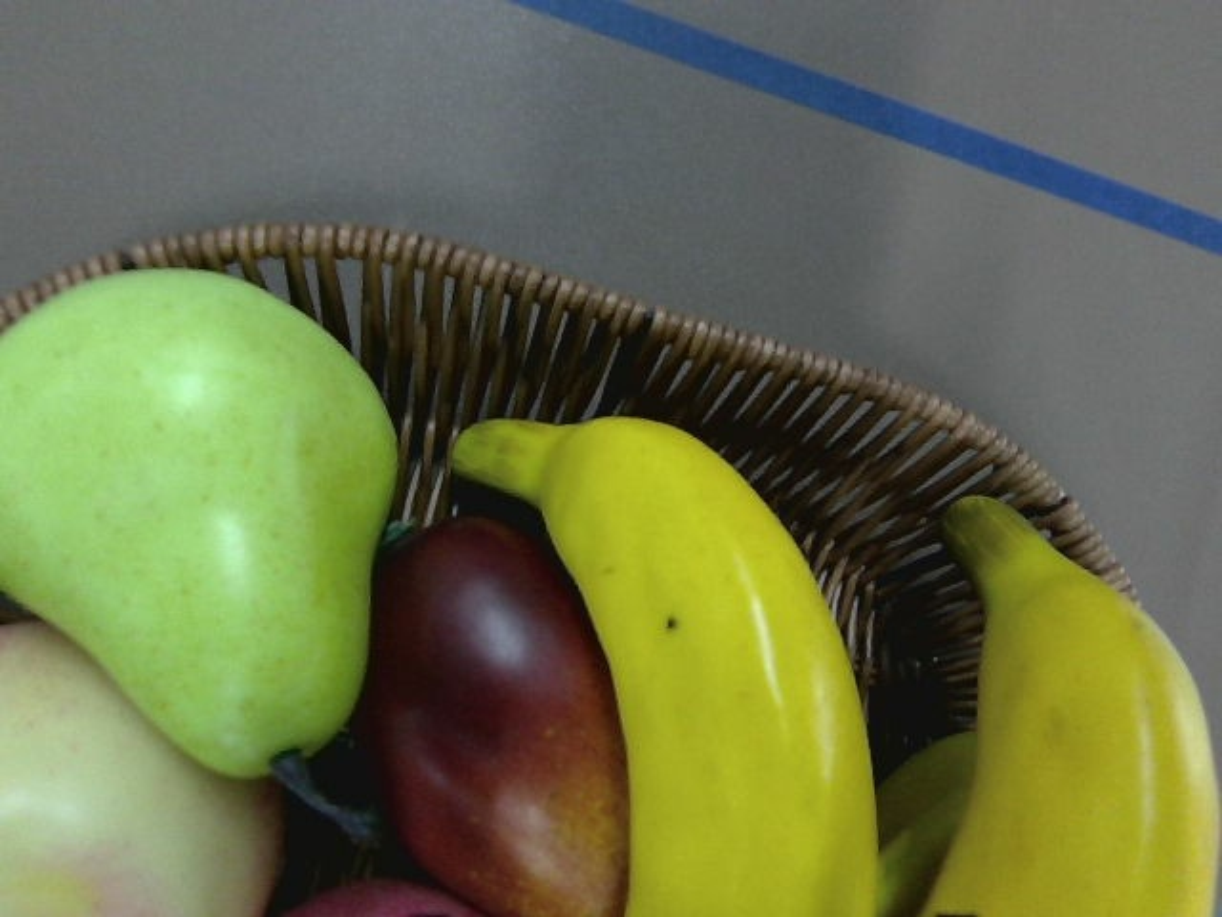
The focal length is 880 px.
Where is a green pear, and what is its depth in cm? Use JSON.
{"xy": [201, 453], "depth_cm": 13.9}
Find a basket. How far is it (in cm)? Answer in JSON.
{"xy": [464, 335], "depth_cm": 19.1}
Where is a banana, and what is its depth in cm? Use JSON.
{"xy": [728, 658], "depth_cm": 13.5}
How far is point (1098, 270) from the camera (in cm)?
25.3
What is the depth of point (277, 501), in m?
0.143
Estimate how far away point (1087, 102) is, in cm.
25.1
